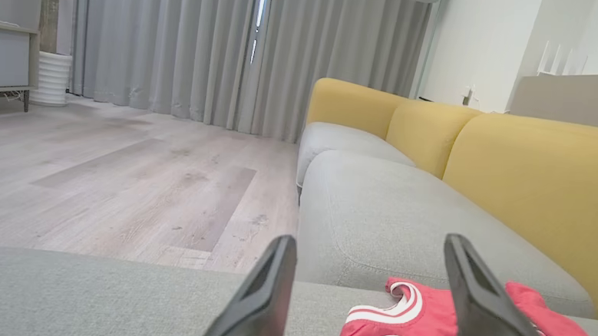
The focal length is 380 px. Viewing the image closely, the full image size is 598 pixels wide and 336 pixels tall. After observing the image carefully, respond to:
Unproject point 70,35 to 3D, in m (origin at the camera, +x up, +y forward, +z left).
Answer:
(1.061, 3.516, 1.836)

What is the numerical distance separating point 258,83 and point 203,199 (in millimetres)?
2098

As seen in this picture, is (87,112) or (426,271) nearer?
(426,271)

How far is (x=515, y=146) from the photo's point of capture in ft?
3.765

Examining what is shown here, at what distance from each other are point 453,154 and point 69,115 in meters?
2.490

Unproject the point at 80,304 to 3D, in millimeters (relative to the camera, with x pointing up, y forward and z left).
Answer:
(-113, 329, 179)

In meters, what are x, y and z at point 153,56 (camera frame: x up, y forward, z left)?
(0.938, 3.592, 1.213)

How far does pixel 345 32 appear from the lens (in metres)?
3.535

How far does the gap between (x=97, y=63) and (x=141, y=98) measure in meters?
0.426

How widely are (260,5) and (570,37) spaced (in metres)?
2.540

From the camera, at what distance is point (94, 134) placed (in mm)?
2445

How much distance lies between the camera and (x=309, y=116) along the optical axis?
2.934 meters

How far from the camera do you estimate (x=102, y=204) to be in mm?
1471

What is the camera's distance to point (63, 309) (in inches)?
12.51

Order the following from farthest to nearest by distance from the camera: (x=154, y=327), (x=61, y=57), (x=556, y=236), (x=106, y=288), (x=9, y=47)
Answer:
(x=61, y=57)
(x=9, y=47)
(x=556, y=236)
(x=106, y=288)
(x=154, y=327)

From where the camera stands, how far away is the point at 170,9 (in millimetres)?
3518

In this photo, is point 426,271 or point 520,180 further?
point 520,180

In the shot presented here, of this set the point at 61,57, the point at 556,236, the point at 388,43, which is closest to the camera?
the point at 556,236

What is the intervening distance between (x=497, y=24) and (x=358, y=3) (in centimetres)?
164.0

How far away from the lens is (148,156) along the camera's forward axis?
221.0 centimetres

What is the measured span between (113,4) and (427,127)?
2.875 metres

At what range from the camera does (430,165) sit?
1.760m

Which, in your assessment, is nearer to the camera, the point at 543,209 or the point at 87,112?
the point at 543,209
